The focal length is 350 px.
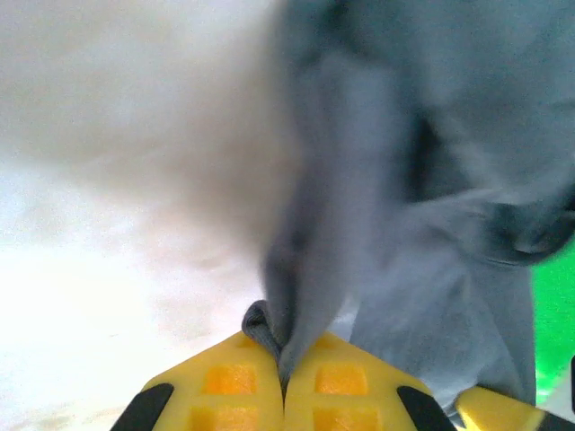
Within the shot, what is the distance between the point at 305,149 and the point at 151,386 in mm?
94

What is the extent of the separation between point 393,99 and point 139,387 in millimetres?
150

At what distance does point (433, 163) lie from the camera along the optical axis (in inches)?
6.46

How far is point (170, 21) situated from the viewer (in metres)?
0.086

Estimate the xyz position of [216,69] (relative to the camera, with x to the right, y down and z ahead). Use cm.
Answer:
(-1.8, -4.1, 9.8)

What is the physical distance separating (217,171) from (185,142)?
0.015m

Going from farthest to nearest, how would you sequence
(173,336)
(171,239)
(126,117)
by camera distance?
(173,336) → (171,239) → (126,117)

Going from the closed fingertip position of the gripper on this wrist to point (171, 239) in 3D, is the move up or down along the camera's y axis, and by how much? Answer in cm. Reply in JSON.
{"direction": "up", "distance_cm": 2.7}

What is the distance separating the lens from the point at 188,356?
0.147 meters

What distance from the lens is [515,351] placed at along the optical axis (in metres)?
0.220

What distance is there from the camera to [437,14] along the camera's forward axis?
0.130 metres

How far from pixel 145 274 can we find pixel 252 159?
5.2 centimetres

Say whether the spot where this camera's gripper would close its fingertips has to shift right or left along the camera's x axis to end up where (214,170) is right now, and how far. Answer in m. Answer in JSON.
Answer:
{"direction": "left", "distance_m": 0.022}

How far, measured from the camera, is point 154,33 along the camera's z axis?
0.085 meters

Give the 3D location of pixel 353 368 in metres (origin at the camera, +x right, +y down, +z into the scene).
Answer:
(0.015, 0.030, 0.071)

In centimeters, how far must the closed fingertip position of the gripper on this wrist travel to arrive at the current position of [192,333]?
6.2

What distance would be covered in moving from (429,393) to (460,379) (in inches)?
7.10

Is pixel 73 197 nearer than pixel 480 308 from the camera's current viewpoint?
Yes

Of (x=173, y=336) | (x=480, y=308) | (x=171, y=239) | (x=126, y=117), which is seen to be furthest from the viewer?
(x=480, y=308)

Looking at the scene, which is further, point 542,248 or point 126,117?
point 542,248

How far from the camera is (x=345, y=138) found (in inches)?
5.18

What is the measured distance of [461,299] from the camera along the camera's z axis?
0.695 ft

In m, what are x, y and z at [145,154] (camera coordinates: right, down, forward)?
(-0.037, -0.018, 0.097)

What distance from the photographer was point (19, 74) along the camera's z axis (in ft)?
0.241

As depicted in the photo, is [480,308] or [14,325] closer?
[14,325]

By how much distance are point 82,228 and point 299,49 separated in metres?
0.083

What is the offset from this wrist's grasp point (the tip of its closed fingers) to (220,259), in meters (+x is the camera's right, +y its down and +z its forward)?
(-0.024, -0.019, 0.039)
